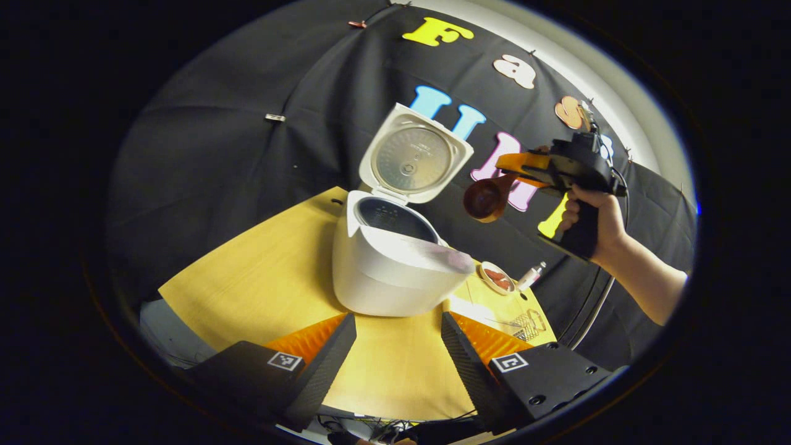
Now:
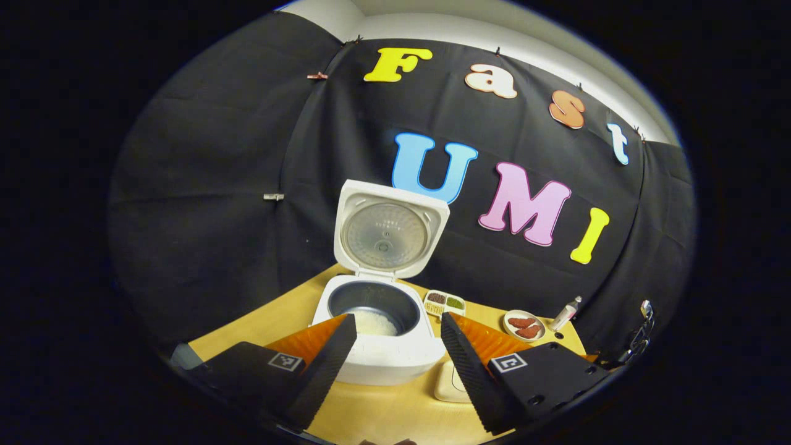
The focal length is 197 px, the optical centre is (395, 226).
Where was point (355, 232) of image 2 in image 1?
[387, 149]
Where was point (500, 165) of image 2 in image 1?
[501, 135]
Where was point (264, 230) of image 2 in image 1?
[255, 152]
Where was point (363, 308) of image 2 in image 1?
[369, 230]
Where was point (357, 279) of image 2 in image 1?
[374, 196]
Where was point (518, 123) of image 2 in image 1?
[525, 108]
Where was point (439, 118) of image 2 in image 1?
[461, 84]
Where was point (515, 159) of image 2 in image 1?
[514, 134]
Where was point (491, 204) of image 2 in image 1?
[484, 163]
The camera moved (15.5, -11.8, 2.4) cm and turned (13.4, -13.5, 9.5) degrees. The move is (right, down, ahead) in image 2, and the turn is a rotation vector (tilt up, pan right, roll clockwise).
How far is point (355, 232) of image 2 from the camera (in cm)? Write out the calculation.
In image 1: (387, 149)
Lens distortion: too large to triangulate
Depth ≈ 43.7 cm
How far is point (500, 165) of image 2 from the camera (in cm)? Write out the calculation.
In image 1: (501, 135)
Lens distortion: too large to triangulate
Depth ≈ 64.6 cm
